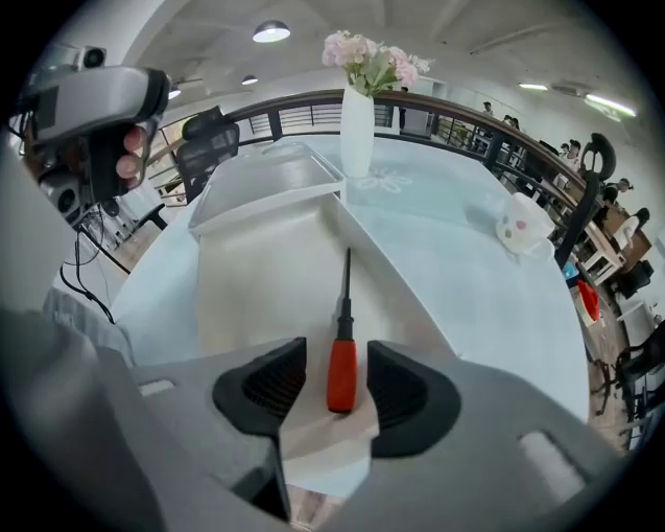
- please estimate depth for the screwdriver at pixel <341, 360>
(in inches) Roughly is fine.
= 5
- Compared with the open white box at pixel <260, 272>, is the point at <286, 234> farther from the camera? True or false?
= True.
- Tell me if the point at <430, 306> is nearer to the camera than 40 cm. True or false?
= True.
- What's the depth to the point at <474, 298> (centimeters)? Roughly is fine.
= 17
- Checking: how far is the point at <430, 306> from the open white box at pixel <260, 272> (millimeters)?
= 218
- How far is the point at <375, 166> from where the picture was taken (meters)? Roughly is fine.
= 0.40
